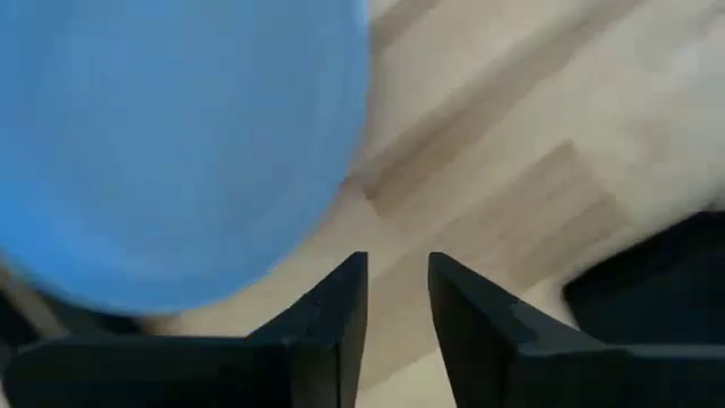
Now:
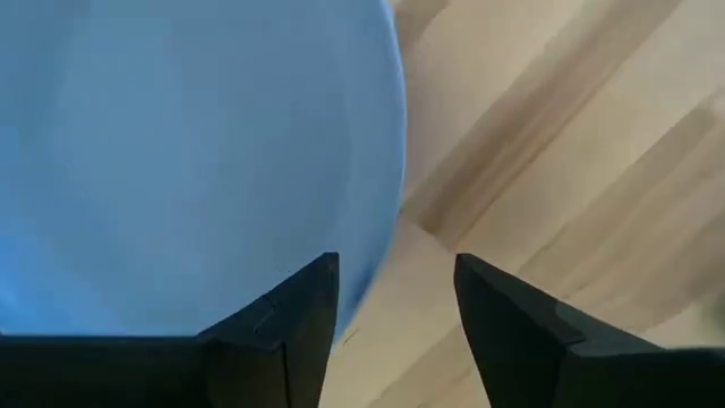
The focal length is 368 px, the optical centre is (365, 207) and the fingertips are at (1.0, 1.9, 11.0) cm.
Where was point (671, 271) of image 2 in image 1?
[539, 251]
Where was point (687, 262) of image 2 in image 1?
[550, 246]
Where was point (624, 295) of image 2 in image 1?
[506, 265]
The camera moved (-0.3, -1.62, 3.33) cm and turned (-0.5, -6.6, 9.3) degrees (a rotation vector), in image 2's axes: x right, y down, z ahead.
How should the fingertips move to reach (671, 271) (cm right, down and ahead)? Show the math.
In image 1: (539, 251)
Lens distortion: small
Corrected for the turn = (539, 251) rotated by (0.5, 6.6, -9.3) degrees = (599, 216)
Disparity in x = 599 - 671 = -72 px
Pixels from centre = 599 - 365 = 234 px
Depth = (focal length · move right - pixels from centre · move ahead) / disparity = (368 · (-0.3) - 234 · 3.33) / (-72) = (-110.4 - 779.22) / (-72) = -889.62 / (-72) = 12.4 cm
Right of the camera ≈ 10.5 cm
Down from the camera ≈ 2.2 cm
From the fingertips = (right, down, depth) - fingertips = (10.5, 2.2, 12.4) - (1.0, 1.9, 11.0) = (9.5, 0.3, 1.4) cm
Between the fingers? no
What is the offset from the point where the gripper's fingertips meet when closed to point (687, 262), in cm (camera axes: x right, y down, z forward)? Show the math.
In image 1: (550, 246)
Lens distortion: small
Corrected for the turn = (550, 246) rotated by (0.5, 6.6, -9.3) degrees = (610, 209)
Disparity in x = 610 - 687 = -77 px
Pixels from centre = 610 - 365 = 245 px
Depth = (focal length · move right - pixels from centre · move ahead) / disparity = (368 · (-0.3) - 245 · 3.33) / (-77) = (-110.4 - 815.85) / (-77) = -926.25 / (-77) = 12.0 cm
Right of the camera = (x - centre x) · depth / focal length = (687 - 365) · 12.0 / 368 = 10.5 cm
Down from the camera = (y - centre y) · depth / focal length = (262 - 207) · 12.0 / 368 = 1.8 cm
From the fingertips = (right, down, depth) - fingertips = (10.5, 1.8, 12.0) - (1.0, 1.9, 11.0) = (9.5, -0.1, 1.0) cm
Between the fingers? no
